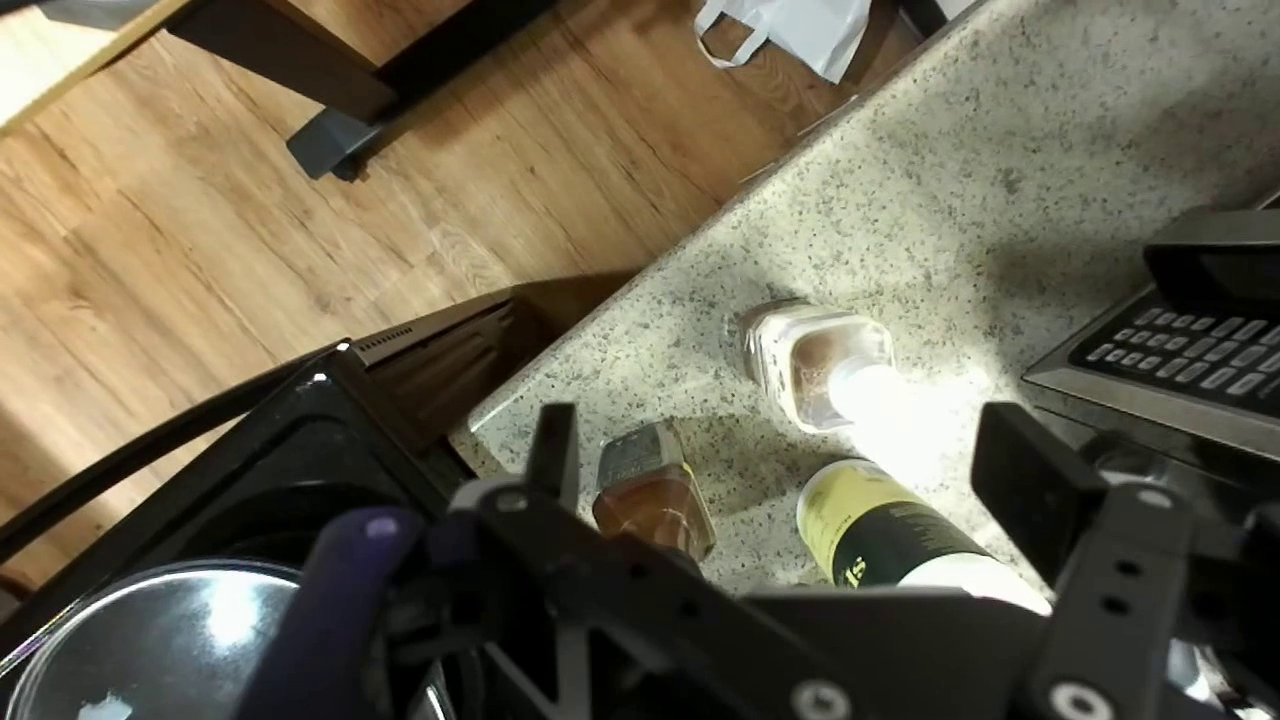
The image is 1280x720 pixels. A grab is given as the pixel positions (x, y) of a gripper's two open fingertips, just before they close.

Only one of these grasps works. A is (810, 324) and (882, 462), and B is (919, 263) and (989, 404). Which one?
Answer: A

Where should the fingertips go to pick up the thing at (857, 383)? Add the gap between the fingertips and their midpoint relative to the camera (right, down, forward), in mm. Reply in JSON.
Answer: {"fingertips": [[841, 467], [857, 305]], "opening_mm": 80, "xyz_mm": [100, 13, 358]}

